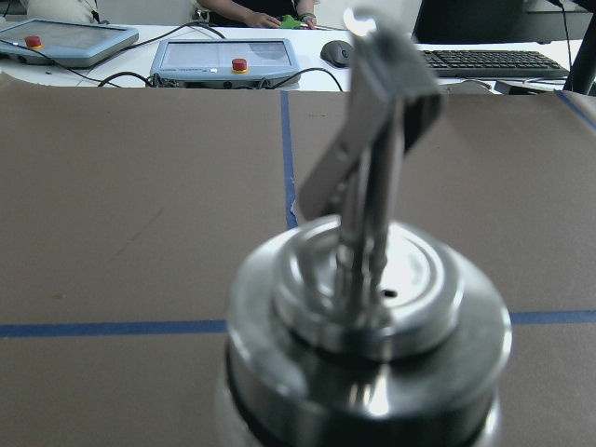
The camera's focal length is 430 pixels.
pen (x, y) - Can't see any pen
